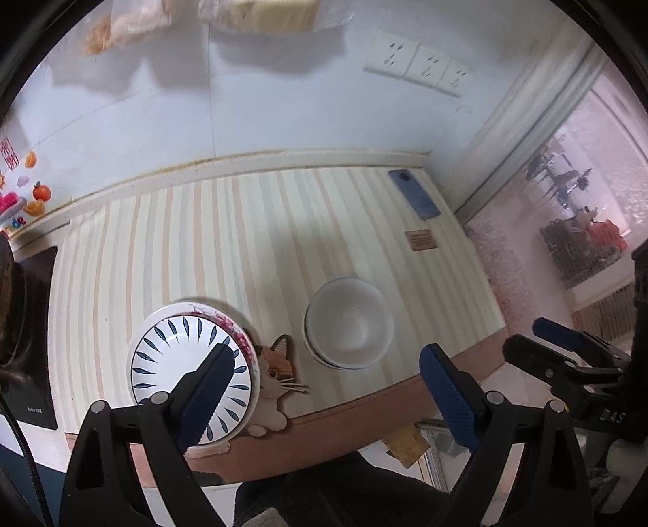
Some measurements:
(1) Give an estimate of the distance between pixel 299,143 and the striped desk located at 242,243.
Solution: 22.0 centimeters
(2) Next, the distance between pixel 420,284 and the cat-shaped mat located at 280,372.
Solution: 28.2 centimeters
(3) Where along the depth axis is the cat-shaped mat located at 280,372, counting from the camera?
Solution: 32.5 centimeters
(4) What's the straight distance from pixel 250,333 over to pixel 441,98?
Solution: 55.1 centimeters
